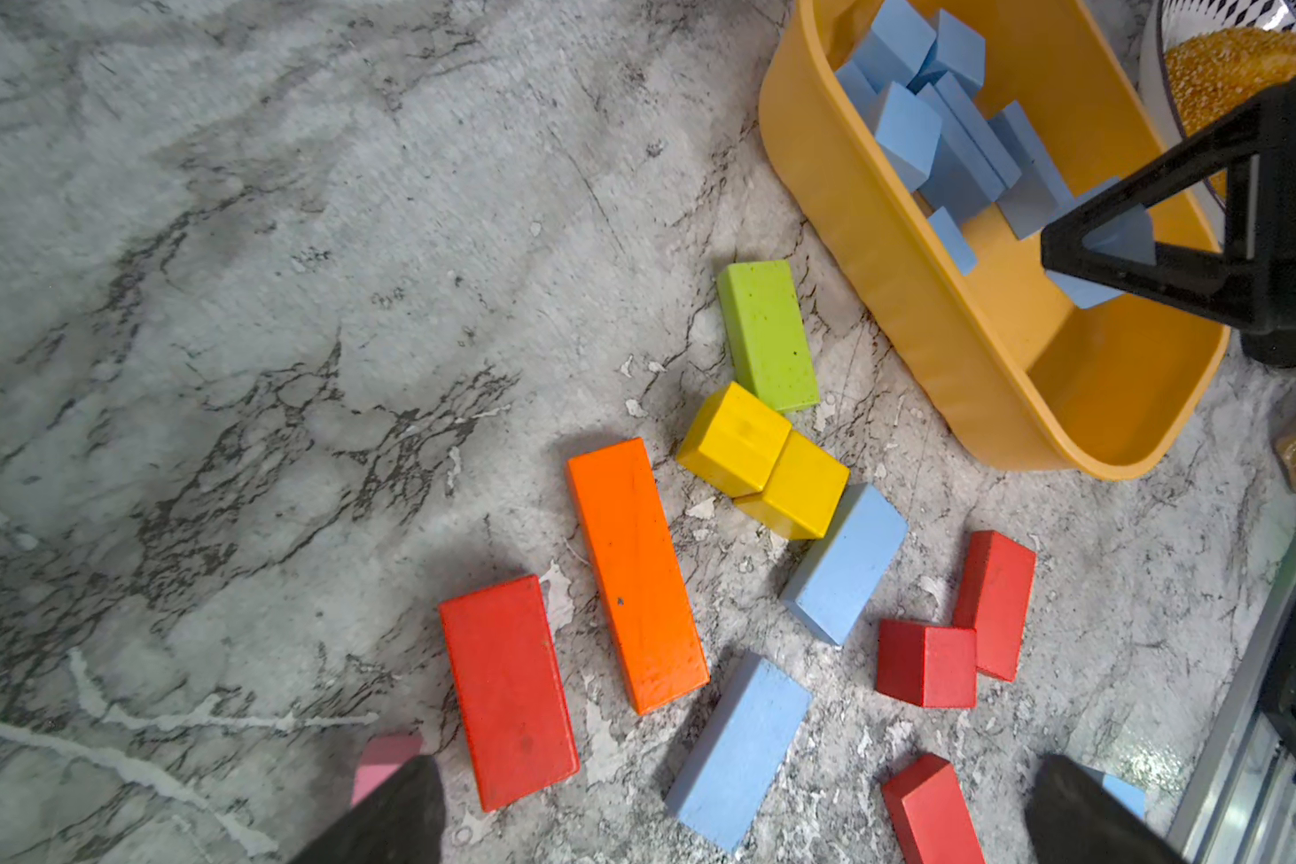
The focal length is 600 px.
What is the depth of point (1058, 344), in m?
0.325
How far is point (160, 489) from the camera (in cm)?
17.1
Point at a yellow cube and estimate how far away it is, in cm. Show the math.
Location: (799, 496)
Edge pixels: (772, 472), (832, 516)
Apparent span = √((832 − 772)² + (516 − 472)²) = 74 px
Real span ≈ 2.8 cm
Depth = focal length × real span ÷ apparent span = 600 × 2.8 ÷ 74 = 22.7 cm
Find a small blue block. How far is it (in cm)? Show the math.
Location: (739, 751)
Edge pixels: (703, 733), (777, 772)
Apparent span = √((777 − 703)² + (772 − 733)²) = 84 px
Real span ≈ 3.1 cm
Depth = focal length × real span ÷ apparent span = 600 × 3.1 ÷ 84 = 22.1 cm
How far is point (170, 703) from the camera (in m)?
0.166
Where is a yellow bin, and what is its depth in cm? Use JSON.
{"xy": [958, 323], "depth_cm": 23.3}
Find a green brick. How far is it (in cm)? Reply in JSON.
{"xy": [757, 290], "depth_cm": 24.1}
